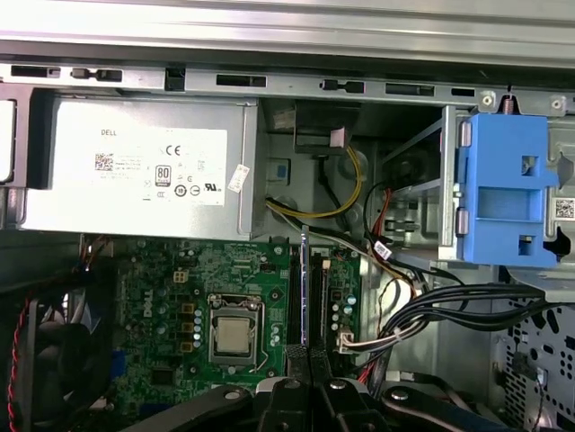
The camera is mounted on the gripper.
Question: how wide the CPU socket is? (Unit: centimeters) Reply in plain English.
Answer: My estimate is 4.6 centimeters.

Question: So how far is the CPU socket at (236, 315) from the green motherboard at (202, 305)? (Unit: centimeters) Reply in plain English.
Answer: roughly 3.4 centimeters

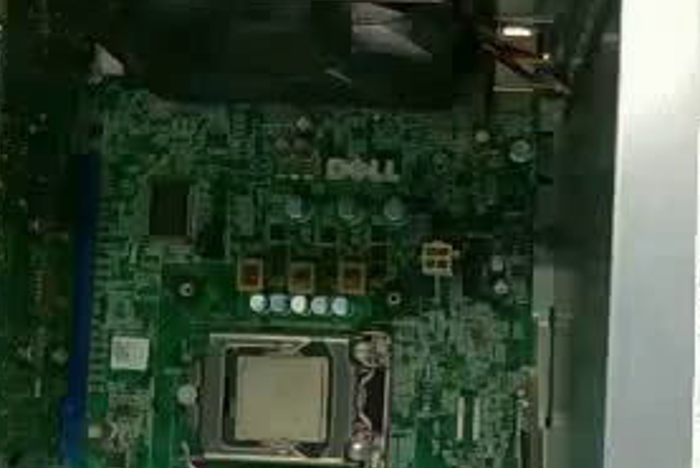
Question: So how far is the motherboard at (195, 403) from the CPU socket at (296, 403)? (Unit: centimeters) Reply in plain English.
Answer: roughly 3.6 centimeters

